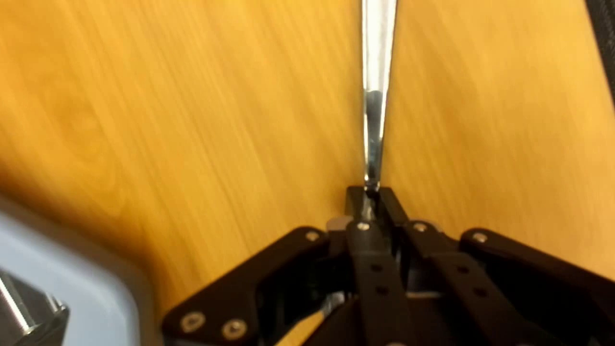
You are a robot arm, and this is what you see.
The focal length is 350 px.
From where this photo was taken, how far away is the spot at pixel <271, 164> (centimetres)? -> It's about 18.1 centimetres away.
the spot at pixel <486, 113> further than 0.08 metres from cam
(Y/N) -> Y
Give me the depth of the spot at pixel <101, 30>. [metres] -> The camera is 0.183 metres from the spot at pixel <101, 30>.
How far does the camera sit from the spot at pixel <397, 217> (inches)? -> I'd say 5.4 inches.
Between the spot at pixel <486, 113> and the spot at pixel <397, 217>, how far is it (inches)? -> Close to 2.5 inches.
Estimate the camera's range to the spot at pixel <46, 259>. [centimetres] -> The depth is 16.2 centimetres.
